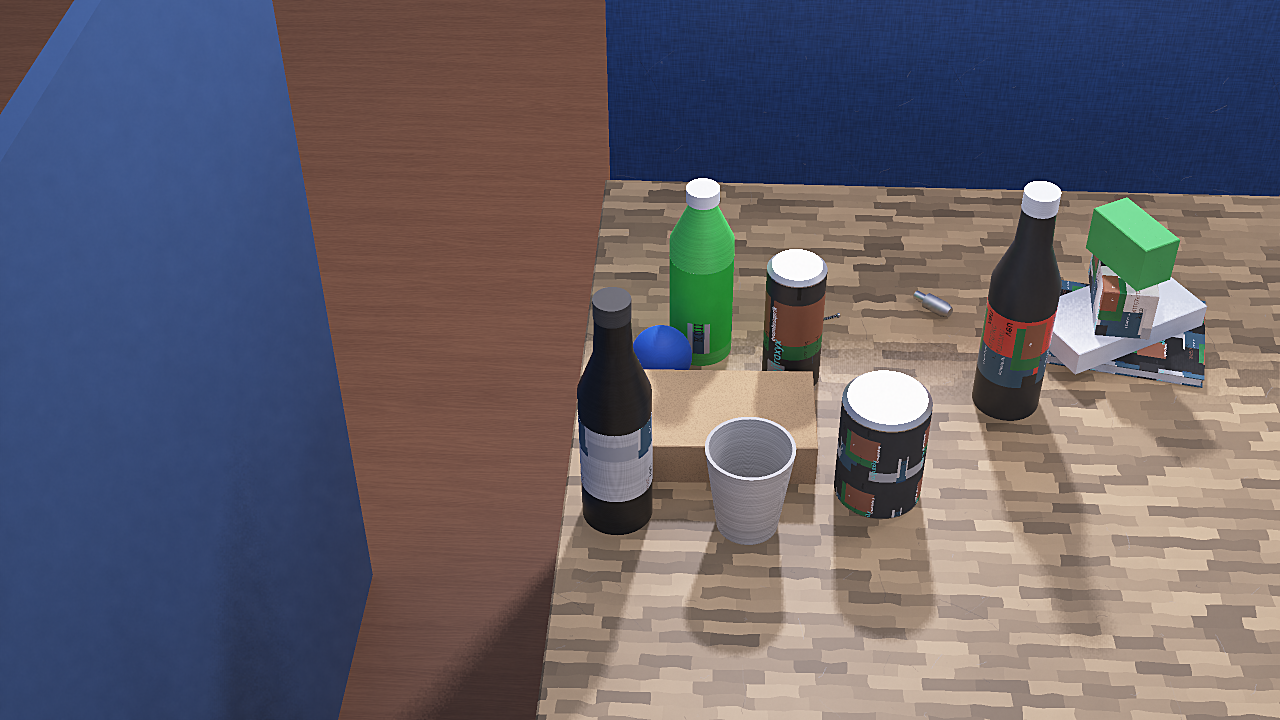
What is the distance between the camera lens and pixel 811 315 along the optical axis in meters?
1.45

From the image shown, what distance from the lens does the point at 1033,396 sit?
1.47m

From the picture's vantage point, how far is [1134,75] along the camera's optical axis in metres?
1.85

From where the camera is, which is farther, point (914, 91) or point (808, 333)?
point (914, 91)

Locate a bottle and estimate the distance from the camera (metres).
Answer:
(702,274), 1.474 metres

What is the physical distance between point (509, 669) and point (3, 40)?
196.8 cm

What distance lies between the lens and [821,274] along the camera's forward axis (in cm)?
143.4

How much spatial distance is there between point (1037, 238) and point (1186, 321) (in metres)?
0.27

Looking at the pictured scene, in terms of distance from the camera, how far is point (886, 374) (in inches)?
53.87

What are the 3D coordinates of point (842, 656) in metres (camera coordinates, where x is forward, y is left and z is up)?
(1.284, -0.158, -0.232)

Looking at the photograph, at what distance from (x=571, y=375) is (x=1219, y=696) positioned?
4.684 feet

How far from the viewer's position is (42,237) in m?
1.13

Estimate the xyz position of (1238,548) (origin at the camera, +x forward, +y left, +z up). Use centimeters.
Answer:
(136.5, -49.7, -15.6)

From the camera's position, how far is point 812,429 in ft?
4.64

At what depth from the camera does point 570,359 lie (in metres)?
2.58

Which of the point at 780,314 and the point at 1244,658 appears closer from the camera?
the point at 1244,658

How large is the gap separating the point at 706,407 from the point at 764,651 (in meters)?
0.24

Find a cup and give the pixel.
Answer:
(751, 457)

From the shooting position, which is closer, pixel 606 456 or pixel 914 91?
pixel 606 456
